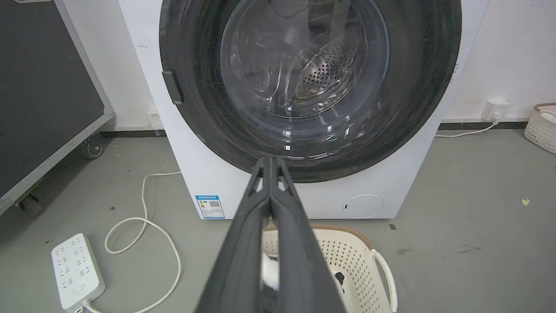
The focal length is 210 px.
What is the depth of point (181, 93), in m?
0.389
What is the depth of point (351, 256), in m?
0.489
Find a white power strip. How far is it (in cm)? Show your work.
Position in the image: (80, 281)
Endpoints: (56, 281), (97, 266)
Span in pixels = sqrt((97 - 56)^2 + (281 - 266)^2) = 44 px
Actual span ≈ 11.1 cm
Depth = focal length * actual span / span in pixels = 210 * 11.1 / 44 = 53.0 cm
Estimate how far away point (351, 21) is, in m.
0.369
